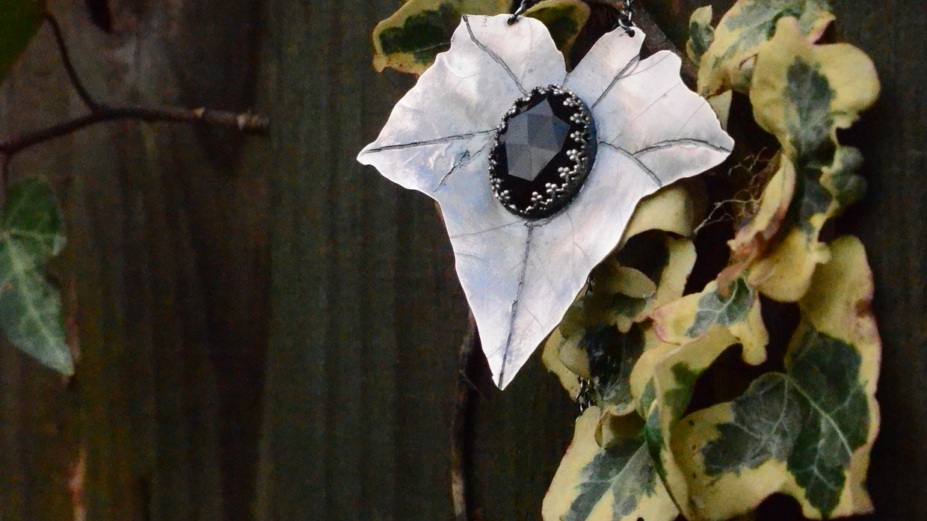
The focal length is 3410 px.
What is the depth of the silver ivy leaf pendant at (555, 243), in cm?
50.3
